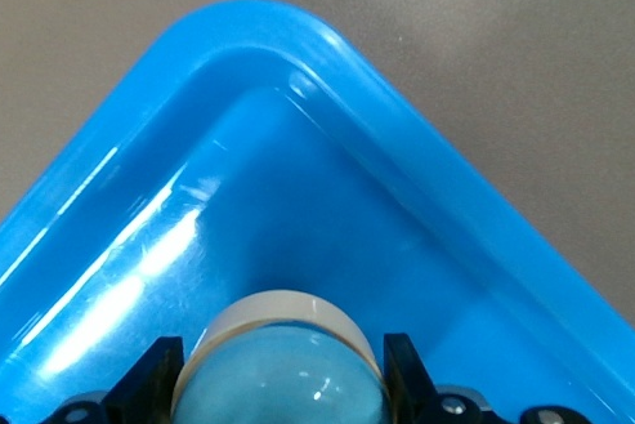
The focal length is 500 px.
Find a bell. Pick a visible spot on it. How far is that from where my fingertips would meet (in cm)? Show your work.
Where the fingertips would meet: pixel (281, 352), depth ≈ 16.4 cm
Bell: pixel (281, 388), depth ≈ 11.4 cm
Forward = object depth − fingertip depth = 11.4 − 16.4 = -5.0 cm
Right of the fingertips ≈ 0.3 cm
Down from the fingertips ≈ -1.0 cm
Straight-line distance = √(forward² + right² + down²) = √((-5.0)² + 0.3² + (-1.0)²) = 5.1 cm
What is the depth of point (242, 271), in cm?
17.3
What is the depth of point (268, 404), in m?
0.113
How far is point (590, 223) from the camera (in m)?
0.167
